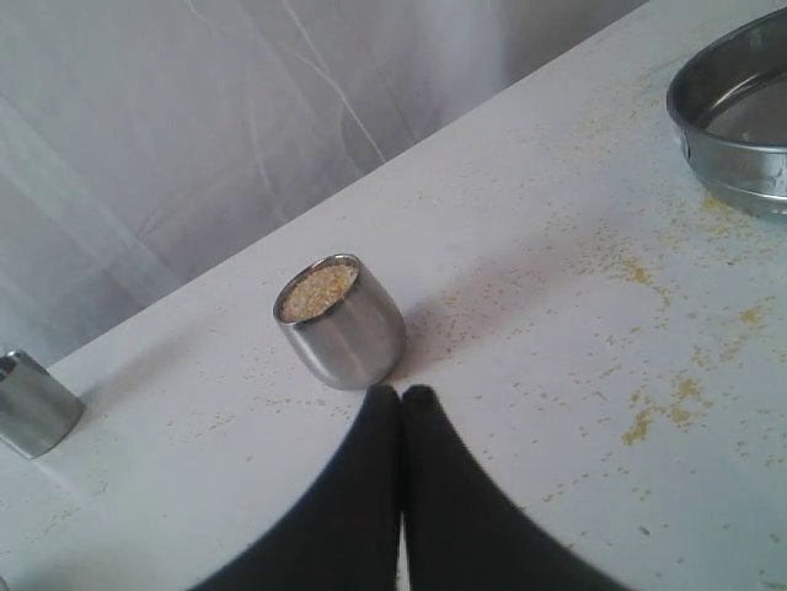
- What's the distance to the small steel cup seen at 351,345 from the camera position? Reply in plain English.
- It's 376 mm away.
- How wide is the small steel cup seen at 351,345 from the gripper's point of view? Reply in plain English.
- I'd put it at 93 mm.
